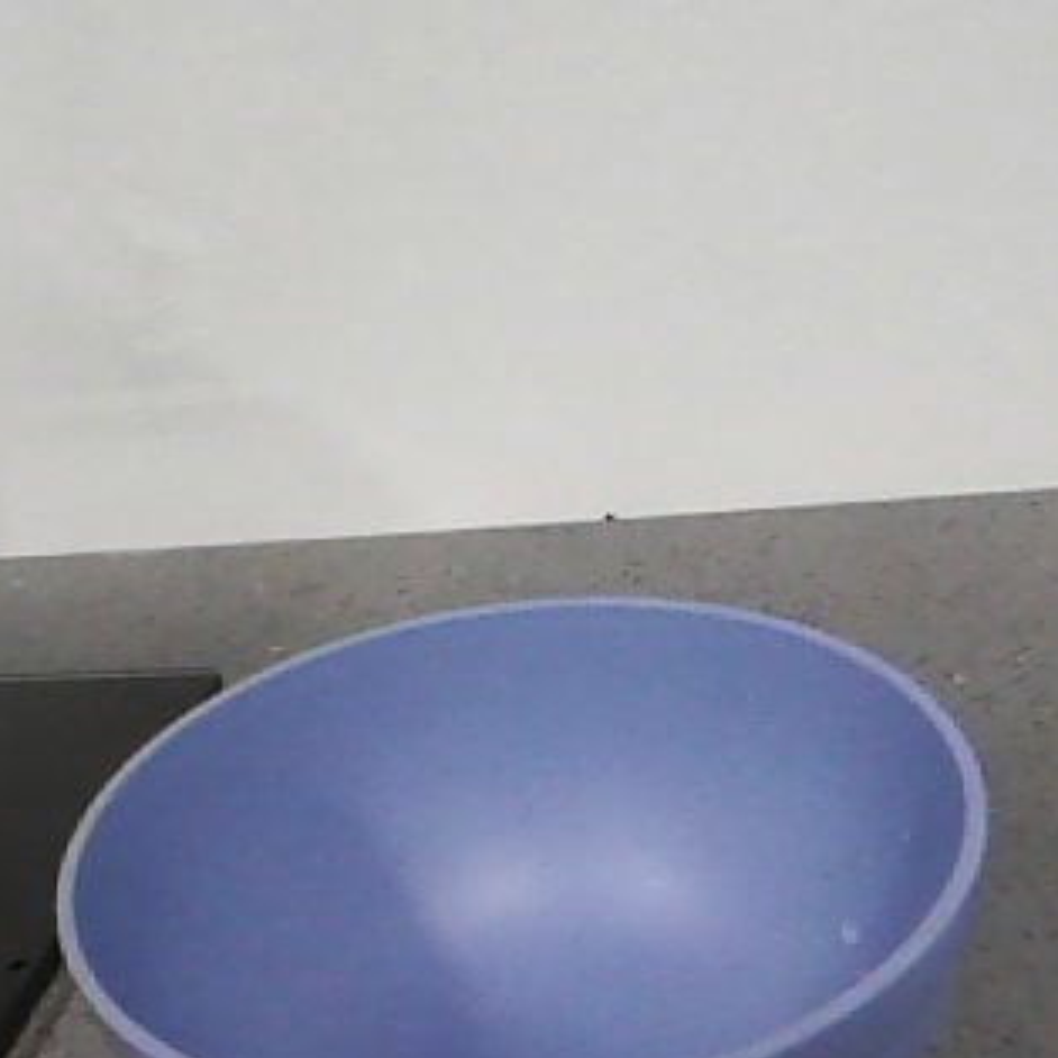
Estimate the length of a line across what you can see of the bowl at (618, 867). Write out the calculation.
Actual size ≈ 14.3 cm
Edge pixels: (82, 822), (943, 1005)
Size in the image = √((943 - 82)² + (1005 - 822)²) = 880 px
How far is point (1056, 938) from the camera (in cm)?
32.9
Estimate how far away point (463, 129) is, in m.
0.496
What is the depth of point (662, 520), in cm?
53.2
